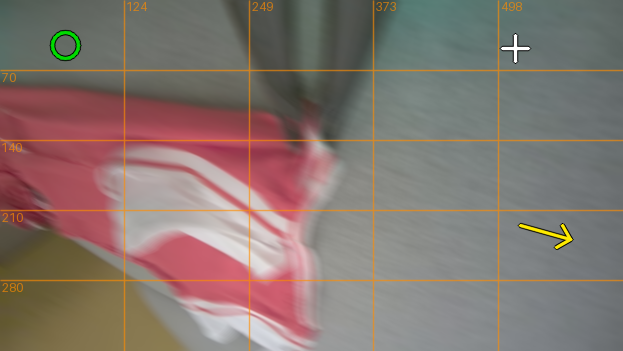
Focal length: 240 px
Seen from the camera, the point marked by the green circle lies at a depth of 17.0 centimetres.
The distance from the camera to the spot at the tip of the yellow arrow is 9.8 centimetres.
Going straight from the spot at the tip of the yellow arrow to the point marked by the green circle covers 33.5 centimetres.
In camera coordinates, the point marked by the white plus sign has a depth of 7.9 centimetres.
